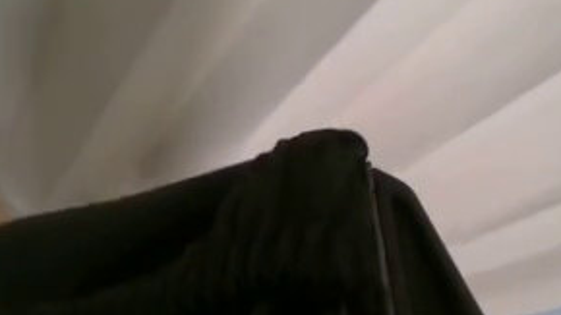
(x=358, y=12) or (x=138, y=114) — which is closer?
(x=358, y=12)

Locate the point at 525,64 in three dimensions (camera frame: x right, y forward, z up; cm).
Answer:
(22.6, 57.8, 8.5)

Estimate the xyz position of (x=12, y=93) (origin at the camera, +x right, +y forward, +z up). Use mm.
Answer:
(-386, 931, 91)

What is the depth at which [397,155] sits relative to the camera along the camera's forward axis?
764mm

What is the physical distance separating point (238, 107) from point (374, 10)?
0.250m

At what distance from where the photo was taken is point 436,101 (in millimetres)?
657

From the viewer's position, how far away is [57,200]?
42.83 inches

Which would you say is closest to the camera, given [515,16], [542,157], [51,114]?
[515,16]

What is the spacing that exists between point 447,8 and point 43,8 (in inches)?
18.63

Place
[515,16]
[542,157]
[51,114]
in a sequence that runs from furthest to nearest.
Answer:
[51,114] → [542,157] → [515,16]

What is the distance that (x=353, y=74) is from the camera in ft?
2.086

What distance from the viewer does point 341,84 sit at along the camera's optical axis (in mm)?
651

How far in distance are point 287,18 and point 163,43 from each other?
139 millimetres

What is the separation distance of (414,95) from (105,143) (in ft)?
1.486

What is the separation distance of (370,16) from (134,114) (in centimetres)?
38.2

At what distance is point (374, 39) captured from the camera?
580mm

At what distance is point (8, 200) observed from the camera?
1.207 meters

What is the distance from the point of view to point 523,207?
807 millimetres

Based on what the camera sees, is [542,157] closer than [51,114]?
Yes

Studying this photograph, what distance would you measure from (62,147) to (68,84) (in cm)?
15.6

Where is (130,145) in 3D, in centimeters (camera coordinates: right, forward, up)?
(-21.3, 91.2, 1.5)

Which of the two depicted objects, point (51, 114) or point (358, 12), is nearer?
point (358, 12)

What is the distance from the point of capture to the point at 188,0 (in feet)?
1.985
